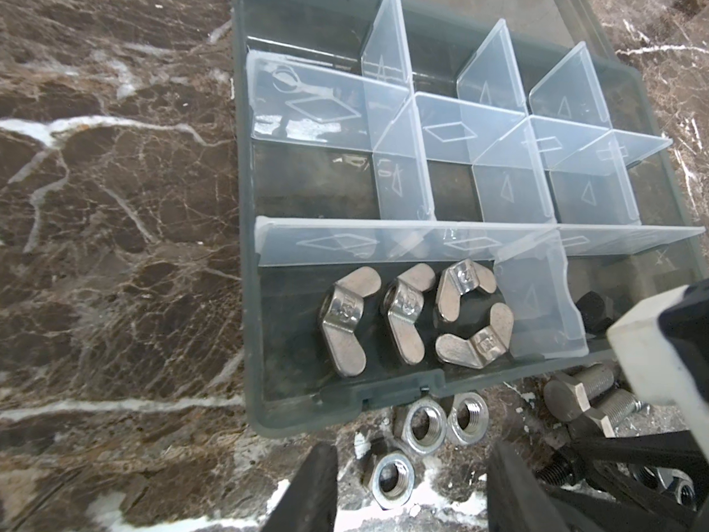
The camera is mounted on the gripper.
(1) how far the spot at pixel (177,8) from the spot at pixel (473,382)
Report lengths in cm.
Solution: 23.6 cm.
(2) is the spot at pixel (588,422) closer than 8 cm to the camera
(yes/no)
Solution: No.
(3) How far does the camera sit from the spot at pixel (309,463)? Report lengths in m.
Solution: 0.089 m.
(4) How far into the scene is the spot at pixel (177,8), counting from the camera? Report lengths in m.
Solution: 0.217 m.
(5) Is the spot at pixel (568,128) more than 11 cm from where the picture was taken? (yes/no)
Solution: Yes.
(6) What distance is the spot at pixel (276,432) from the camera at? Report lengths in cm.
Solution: 13.9 cm.
